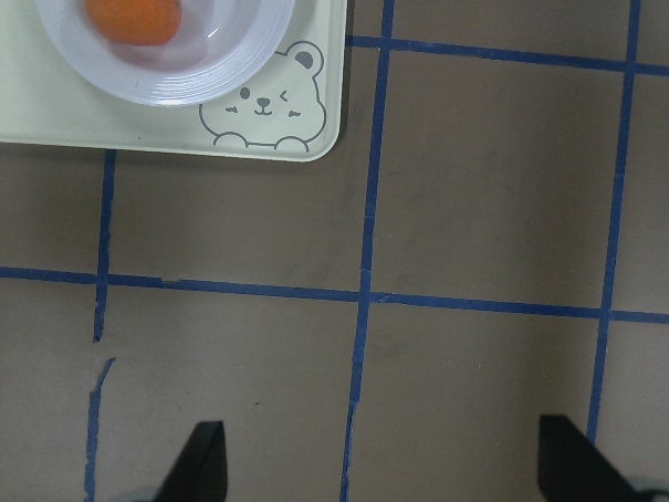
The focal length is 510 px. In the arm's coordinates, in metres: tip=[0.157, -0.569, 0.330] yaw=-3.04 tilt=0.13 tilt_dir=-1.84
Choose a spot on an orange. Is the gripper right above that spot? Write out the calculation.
Orange: pixel (133, 11)
Where the gripper would land: (338, 310)
Gap right in the image ≈ -0.160 m
Gap up in the image ≈ 0.251 m
Image right, in the arm's axes = (cos(yaw), sin(yaw)) = (cos(-3.04), sin(-3.04)) = (-0.995, -0.101)
Image up, in the arm's axes = (-sin(yaw), cos(yaw)) = (0.101, -0.995)
Move = gap right × image right + gap up × image up = -0.160 × (-0.995, -0.101) + 0.251 × (0.101, -0.995) = (0.185, -0.234) m
Goal = tip + move = (0.157, -0.569) + (0.185, -0.234) = (0.342, -0.803) m
Length of the move = √(0.185² + (-0.234)²) = 0.298 m
Lined up (within 0.02 m)? 0.298 ≥ 0.02, so no
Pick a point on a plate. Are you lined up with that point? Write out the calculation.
Plate: pixel (236, 18)
Where the gripper would land: (338, 310)
Gap right in the image ≈ -0.088 m
Gap up in the image ≈ 0.271 m
Image right, in the arm's axes = (cos(yaw), sin(yaw)) = (cos(-3.04), sin(-3.04)) = (-0.995, -0.101)
Image up, in the arm's axes = (-sin(yaw), cos(yaw)) = (0.101, -0.995)
Move = gap right × image right + gap up × image up = -0.088 × (-0.995, -0.101) + 0.271 × (0.101, -0.995) = (0.115, -0.261) m
Goal = tip + move = (0.157, -0.569) + (0.115, -0.261) = (0.272, -0.830) m
Length of the move = √(0.115² + (-0.261)²) = 0.285 m
Lined up (within 0.02 m)? 0.285 ≥ 0.02, so no
